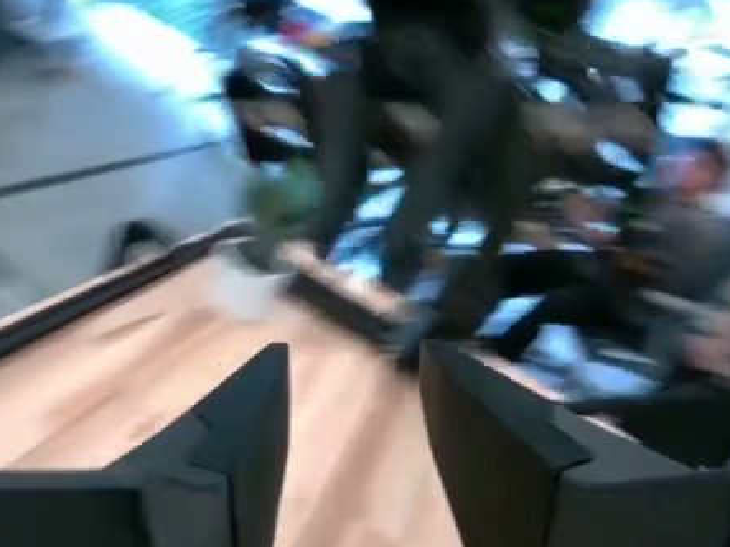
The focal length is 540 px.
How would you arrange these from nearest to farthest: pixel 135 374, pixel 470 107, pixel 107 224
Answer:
1. pixel 470 107
2. pixel 135 374
3. pixel 107 224

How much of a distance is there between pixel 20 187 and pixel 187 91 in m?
2.128

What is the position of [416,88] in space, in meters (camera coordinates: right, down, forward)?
(0.019, -0.073, 0.213)

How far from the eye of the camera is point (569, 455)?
64mm

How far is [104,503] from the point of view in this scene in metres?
0.034

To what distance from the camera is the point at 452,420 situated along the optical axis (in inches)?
3.52

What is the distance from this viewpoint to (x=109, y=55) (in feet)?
12.618

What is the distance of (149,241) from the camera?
709 mm

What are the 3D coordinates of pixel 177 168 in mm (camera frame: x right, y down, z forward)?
(-1047, -581, 2867)

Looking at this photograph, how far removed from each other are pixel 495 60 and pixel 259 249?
19.86 inches

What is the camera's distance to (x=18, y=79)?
9.492ft

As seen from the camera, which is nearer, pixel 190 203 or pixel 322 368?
pixel 322 368

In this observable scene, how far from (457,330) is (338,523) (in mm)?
336

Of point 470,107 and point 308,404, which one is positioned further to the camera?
point 308,404

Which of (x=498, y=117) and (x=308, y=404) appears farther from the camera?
(x=308, y=404)

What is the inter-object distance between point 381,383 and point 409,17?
22.63 inches

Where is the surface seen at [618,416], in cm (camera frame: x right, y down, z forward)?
(34.3, 19.5, 76.8)

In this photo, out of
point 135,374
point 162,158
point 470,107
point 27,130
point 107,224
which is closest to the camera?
point 470,107

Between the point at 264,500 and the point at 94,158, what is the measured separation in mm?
2857

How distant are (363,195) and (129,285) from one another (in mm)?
516

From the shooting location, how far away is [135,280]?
0.650 m

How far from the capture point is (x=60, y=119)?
271.2 centimetres

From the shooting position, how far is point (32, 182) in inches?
82.99
